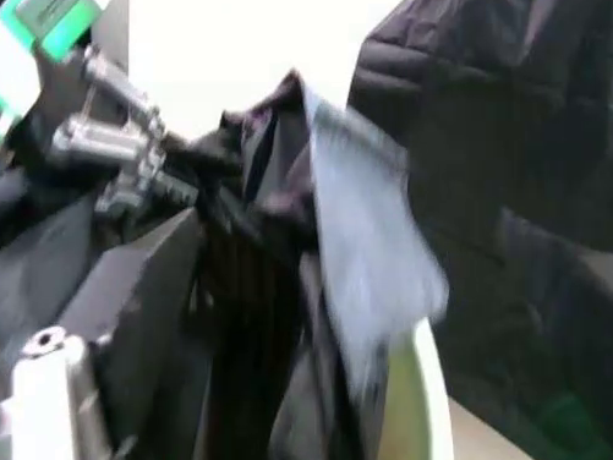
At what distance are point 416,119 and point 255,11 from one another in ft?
0.804

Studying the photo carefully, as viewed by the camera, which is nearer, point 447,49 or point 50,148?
point 50,148

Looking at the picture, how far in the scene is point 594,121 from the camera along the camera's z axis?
300mm

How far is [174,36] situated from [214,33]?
0.085 metres

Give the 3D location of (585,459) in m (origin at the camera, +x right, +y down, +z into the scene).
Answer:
(0.230, 0.142, 0.328)

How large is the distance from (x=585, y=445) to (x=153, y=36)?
65.8 cm

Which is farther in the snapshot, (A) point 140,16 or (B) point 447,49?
(A) point 140,16

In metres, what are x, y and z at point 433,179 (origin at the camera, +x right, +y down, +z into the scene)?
(0.119, -0.036, 0.375)

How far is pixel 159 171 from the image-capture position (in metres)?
0.239

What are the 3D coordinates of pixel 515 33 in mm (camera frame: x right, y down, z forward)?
(170, -120, 321)

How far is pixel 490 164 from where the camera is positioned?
346mm

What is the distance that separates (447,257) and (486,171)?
69 millimetres

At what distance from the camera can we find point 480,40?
0.337 metres

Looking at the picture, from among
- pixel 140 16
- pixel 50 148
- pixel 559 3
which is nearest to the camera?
pixel 50 148

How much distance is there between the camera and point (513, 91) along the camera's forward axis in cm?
32.8

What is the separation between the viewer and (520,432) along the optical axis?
357 mm

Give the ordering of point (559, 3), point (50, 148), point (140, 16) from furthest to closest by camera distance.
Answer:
point (140, 16)
point (559, 3)
point (50, 148)

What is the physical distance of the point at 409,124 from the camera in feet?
1.251

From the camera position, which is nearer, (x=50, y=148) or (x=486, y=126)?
(x=50, y=148)

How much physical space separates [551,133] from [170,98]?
0.515 metres

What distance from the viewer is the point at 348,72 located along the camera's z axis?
438 mm

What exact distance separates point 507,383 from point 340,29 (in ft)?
1.033

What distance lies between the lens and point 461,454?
1.405 feet
